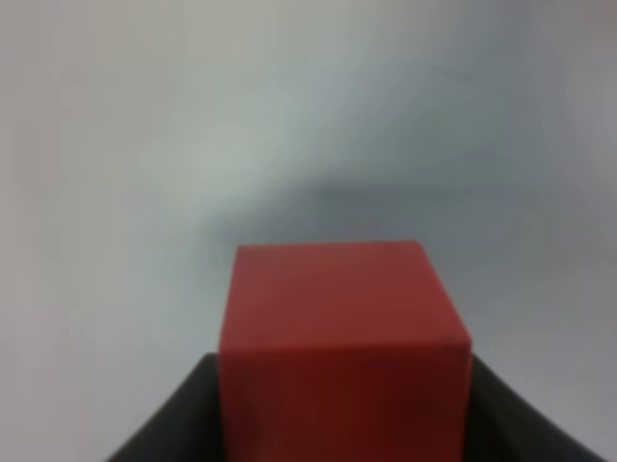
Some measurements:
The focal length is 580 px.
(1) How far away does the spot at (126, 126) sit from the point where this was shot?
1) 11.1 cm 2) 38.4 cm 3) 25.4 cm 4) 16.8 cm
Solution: 4
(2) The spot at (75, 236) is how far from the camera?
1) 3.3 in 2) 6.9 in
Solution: 2
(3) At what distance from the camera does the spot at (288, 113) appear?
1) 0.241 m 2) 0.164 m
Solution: 2
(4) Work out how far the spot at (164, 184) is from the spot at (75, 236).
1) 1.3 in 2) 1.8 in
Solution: 1
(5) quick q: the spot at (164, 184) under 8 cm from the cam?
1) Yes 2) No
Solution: 2
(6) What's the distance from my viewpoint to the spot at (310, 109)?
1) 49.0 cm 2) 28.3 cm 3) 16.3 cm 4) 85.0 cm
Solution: 3
